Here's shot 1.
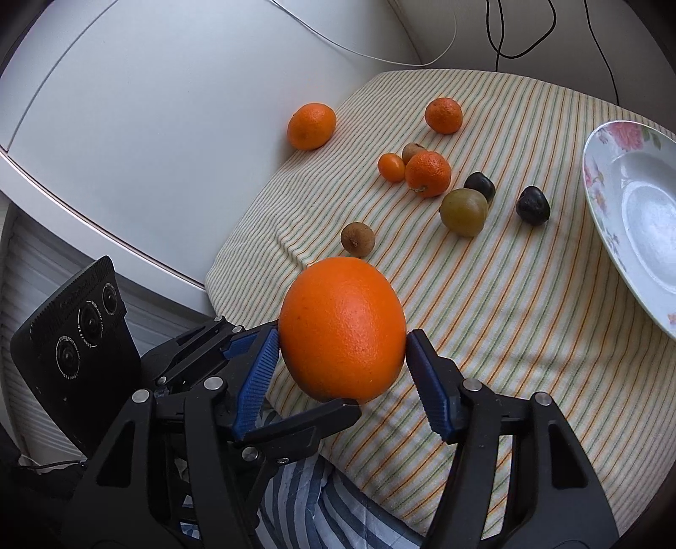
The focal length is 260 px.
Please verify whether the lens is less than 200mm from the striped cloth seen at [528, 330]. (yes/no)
Yes.
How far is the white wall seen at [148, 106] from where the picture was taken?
204mm.
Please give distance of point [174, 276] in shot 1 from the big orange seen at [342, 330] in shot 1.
330mm.
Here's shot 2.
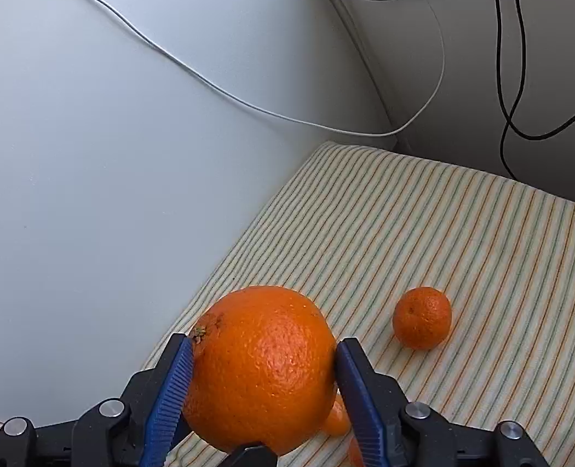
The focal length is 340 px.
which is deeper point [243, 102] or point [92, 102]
Point [243, 102].
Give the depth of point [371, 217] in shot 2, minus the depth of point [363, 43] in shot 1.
-46mm.
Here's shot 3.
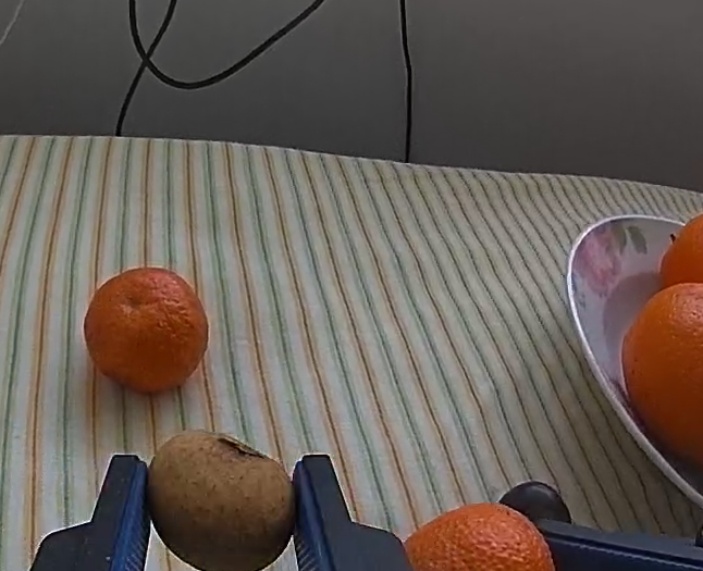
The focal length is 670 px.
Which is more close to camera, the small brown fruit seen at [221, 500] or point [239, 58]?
The small brown fruit seen at [221, 500].
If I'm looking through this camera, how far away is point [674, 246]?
267mm.
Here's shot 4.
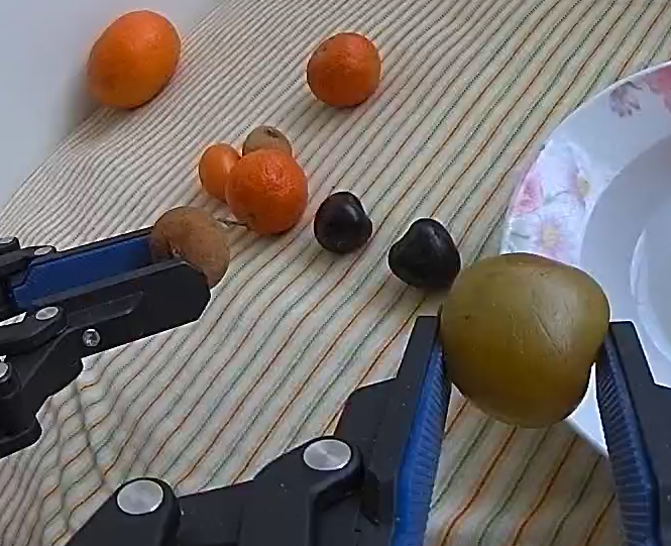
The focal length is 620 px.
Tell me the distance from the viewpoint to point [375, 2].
373mm.
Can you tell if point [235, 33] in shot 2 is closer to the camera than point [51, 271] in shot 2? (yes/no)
No.
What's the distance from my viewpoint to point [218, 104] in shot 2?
300mm.
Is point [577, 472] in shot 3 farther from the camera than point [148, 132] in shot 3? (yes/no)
No.
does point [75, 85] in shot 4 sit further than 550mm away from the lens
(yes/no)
No.
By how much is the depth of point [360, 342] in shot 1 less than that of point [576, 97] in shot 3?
418mm.
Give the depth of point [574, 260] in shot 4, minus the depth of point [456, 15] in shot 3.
-258mm.
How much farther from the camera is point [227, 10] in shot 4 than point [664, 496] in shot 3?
235mm.
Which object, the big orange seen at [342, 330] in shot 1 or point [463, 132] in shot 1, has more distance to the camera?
Point [463, 132] in shot 1.
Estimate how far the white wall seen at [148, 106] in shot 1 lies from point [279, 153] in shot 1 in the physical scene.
206mm.
